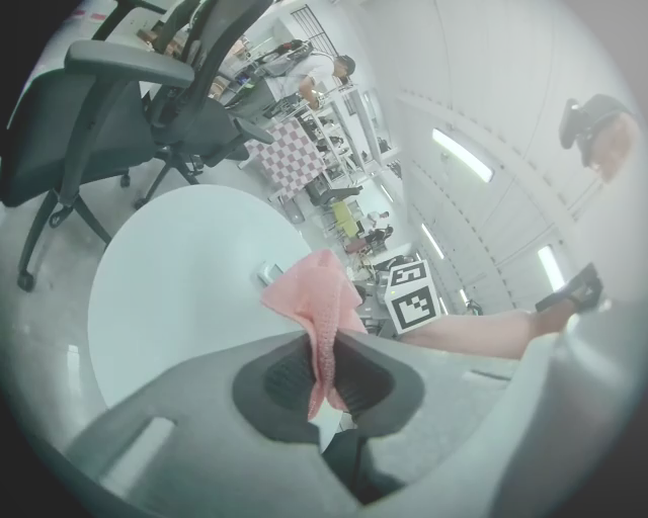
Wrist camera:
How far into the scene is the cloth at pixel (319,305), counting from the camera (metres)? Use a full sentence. The estimated depth of the cloth at pixel (319,305) from the camera is 0.10 m.
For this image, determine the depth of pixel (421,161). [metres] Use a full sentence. Pixel (421,161) appears at a camera distance of 2.83 m.
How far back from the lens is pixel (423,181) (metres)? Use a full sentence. Along the camera's viewing axis, pixel (423,181) is 3.20 m out.
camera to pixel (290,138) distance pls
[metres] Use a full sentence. Pixel (290,138) is at a depth of 1.17 m.
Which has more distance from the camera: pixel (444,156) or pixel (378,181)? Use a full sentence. Ranking pixel (378,181) and pixel (444,156) by depth, the farther comes out as pixel (378,181).
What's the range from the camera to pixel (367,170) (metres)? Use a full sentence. Pixel (367,170) is at a depth of 3.38 m.
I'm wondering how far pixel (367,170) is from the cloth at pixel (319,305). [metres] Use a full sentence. The cloth at pixel (319,305) and pixel (367,170) are 4.11 m apart.
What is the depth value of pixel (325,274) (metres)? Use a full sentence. From the viewpoint of this photo, pixel (325,274) is 0.10 m away.
